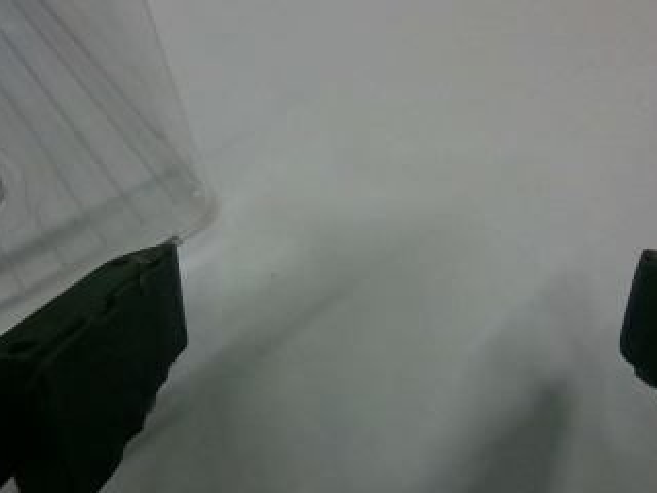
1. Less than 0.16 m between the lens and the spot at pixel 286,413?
Yes
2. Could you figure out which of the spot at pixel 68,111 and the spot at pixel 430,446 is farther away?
The spot at pixel 68,111
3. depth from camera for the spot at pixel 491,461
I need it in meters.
0.096 m
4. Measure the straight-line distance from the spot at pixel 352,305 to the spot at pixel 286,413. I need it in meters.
0.031 m
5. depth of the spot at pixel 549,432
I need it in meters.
0.099 m
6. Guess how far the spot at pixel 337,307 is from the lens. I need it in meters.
0.115 m
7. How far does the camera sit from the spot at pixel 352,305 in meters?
0.115 m
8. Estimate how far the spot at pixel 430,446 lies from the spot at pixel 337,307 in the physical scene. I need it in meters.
0.039 m
